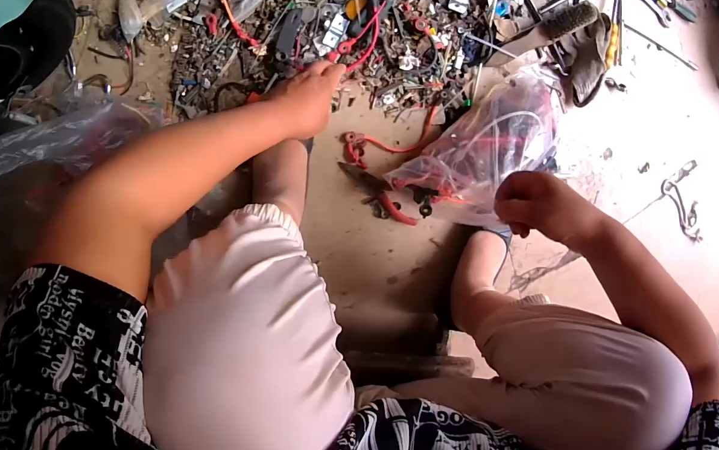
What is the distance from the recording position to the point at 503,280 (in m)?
0.64

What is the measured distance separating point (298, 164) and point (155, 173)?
27.5 cm

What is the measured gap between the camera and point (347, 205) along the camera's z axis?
0.58 meters

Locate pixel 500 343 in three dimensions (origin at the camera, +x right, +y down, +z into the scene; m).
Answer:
(0.157, 0.134, 0.378)

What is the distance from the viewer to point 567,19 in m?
0.46

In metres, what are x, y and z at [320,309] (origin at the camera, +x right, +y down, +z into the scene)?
(-0.023, 0.053, 0.226)

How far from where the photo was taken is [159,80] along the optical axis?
49.5 cm

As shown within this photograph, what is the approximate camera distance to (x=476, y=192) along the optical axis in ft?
1.73

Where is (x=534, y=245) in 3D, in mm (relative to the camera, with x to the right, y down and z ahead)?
(322, 46, 630)

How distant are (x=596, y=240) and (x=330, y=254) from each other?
0.41 meters

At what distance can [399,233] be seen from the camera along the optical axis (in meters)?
0.60

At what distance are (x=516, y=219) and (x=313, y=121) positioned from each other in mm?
247

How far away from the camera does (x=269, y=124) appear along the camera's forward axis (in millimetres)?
344

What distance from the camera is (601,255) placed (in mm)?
312

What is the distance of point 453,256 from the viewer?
619 mm

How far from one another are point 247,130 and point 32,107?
36.9cm

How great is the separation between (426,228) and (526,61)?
321mm

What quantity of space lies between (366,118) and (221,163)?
0.29 m
